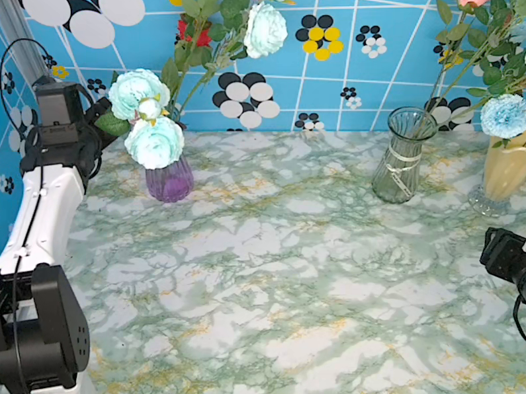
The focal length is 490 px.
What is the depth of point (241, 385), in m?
0.85
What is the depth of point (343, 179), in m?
1.15
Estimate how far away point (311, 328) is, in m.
0.92
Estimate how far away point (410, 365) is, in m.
0.88
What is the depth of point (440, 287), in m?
0.97
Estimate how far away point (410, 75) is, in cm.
112.1
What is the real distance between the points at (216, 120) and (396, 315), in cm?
63.4
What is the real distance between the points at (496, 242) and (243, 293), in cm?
47.6
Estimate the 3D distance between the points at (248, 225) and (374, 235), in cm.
27.7
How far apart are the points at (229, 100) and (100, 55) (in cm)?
30.7
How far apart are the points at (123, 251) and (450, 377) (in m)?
0.68
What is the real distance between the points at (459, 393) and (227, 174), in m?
0.66
